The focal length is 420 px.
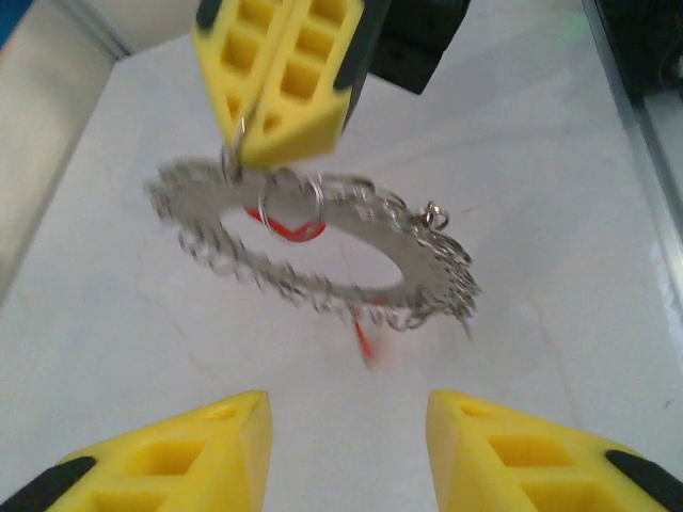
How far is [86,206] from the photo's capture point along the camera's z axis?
1.828ft

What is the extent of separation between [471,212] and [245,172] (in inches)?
9.36

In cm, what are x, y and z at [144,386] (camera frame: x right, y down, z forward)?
(-17.9, 11.9, 37.9)

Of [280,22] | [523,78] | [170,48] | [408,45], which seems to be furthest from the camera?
[170,48]

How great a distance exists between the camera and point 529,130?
34.4cm

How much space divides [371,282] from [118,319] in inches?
10.89

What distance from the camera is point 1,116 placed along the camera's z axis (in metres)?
0.590

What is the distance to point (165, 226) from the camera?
0.473m

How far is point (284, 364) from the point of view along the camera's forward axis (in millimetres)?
334

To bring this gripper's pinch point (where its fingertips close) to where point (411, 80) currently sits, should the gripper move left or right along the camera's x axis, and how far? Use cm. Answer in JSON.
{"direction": "right", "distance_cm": 2.8}

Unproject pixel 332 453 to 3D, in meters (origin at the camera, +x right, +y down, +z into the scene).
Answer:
(-0.007, 0.137, 0.288)

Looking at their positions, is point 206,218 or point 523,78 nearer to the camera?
point 206,218

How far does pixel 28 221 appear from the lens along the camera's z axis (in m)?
0.602

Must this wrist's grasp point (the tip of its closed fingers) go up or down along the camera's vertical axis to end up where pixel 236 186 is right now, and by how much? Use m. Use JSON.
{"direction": "up", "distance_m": 0.058}

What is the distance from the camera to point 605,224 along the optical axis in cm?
28.7

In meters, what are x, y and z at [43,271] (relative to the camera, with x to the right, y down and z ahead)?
(-0.379, 0.020, 0.526)

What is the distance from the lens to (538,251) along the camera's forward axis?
29.7 centimetres

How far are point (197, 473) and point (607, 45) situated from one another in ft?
1.436

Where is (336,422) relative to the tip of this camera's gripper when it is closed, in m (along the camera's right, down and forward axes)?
(-0.005, 0.084, 0.203)

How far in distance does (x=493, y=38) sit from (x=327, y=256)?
0.271m

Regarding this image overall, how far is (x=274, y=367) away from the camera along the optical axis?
0.336 m

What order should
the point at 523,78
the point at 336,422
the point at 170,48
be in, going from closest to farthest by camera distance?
1. the point at 336,422
2. the point at 523,78
3. the point at 170,48

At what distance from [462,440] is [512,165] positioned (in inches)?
12.16

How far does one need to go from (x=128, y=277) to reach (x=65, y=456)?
17.8 centimetres

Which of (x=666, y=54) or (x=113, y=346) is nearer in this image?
(x=666, y=54)

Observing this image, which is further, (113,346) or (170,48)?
(170,48)

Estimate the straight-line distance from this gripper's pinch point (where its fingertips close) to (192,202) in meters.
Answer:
0.108
